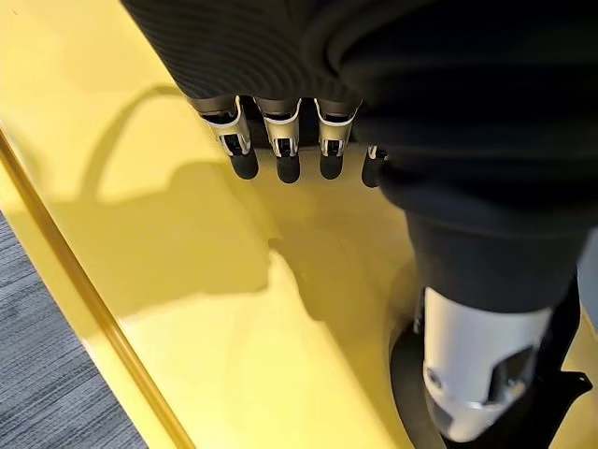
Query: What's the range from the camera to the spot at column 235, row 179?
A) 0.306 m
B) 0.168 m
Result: B
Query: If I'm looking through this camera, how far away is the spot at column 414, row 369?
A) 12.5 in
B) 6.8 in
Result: B
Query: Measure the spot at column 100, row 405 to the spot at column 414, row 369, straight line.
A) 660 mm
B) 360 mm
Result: A
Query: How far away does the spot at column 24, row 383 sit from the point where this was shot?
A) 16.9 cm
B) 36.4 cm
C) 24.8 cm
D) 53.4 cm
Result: D
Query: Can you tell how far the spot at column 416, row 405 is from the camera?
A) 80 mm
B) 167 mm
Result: B
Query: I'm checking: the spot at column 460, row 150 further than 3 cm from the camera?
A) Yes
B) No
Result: A
